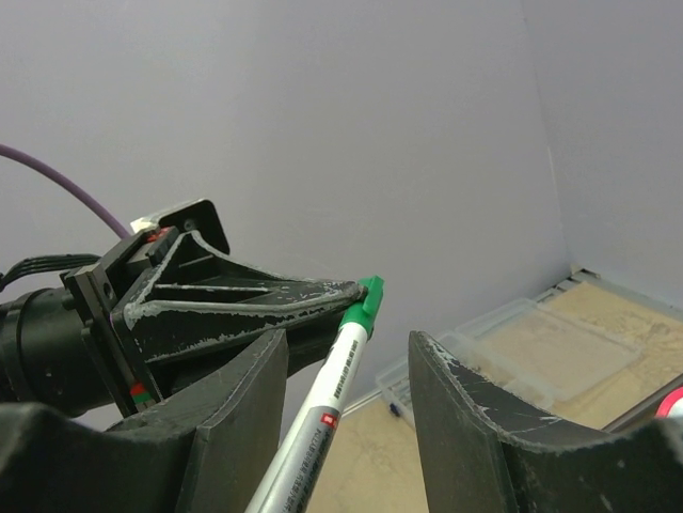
Tell me the distance from the viewpoint to the spot at <644, 106>. Tell me briefly.
Depth: 52.1 cm.

Tell me the distance from the viewpoint to the spot at <397, 337>. Tell me briefly.
Depth: 70.7 cm.

Tell me the distance from the viewpoint to the spot at <606, 141>. Tell me briefly.
Depth: 59.4 cm.

